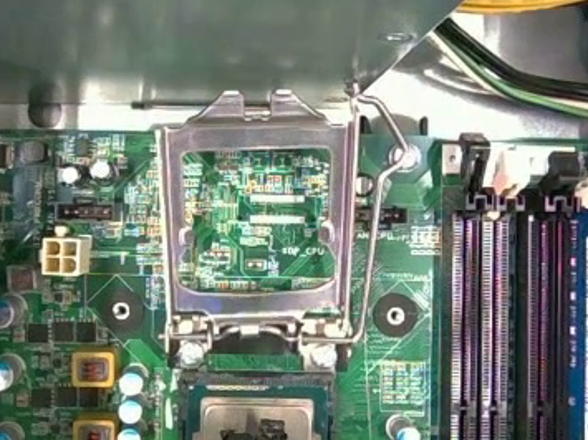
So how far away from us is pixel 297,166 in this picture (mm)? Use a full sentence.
The distance between the lens and pixel 297,166 is 181 mm.
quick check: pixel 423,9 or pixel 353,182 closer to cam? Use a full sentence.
Between pixel 423,9 and pixel 353,182, the one more in the foreground is pixel 423,9.
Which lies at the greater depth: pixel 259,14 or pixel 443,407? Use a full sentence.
Comparing how far pixel 259,14 and pixel 443,407 are from the camera, the farther is pixel 443,407.
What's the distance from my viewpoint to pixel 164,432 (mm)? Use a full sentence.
From the look of it, pixel 164,432 is 177 mm from the camera.
